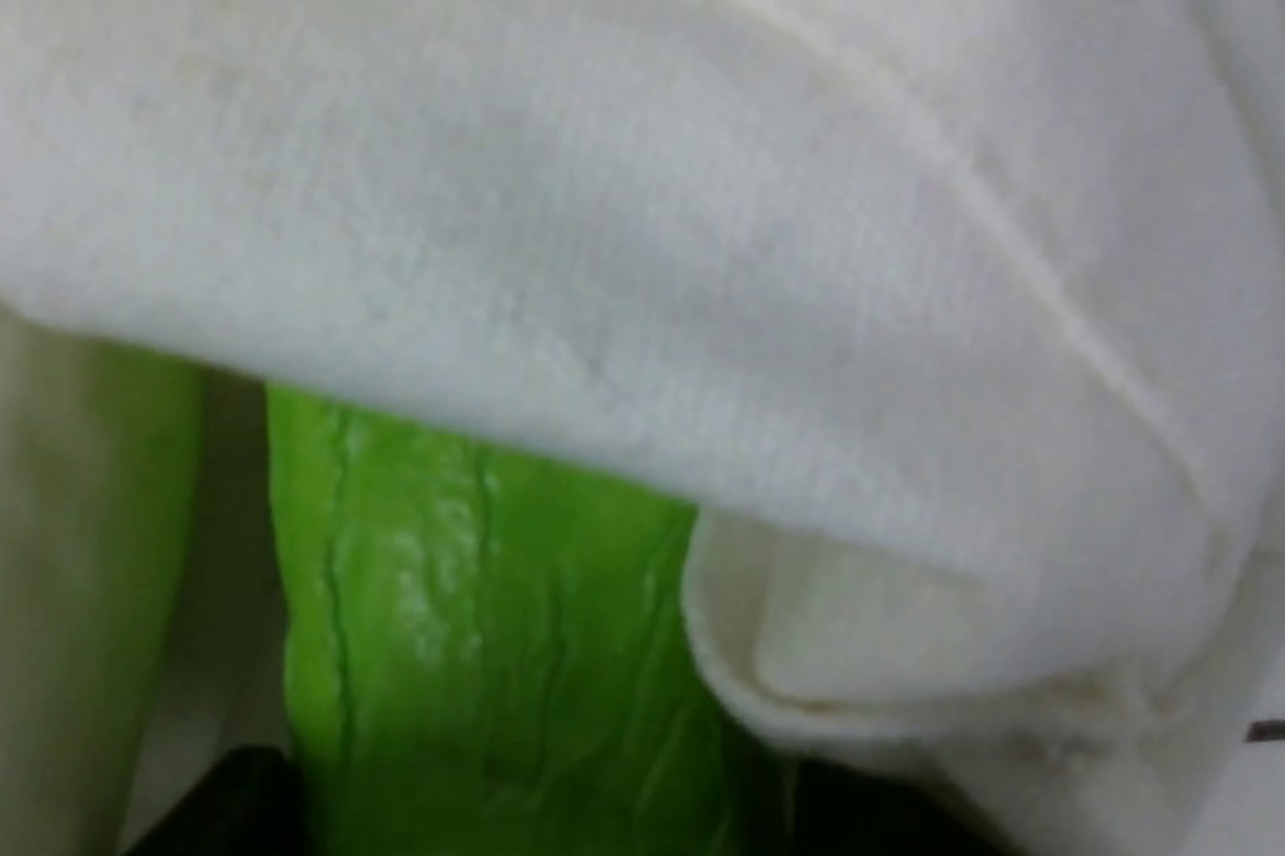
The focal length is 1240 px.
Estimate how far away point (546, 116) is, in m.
0.075
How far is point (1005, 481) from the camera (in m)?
0.083
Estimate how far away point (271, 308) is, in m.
0.074
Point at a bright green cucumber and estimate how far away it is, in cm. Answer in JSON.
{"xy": [509, 731], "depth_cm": 9.5}
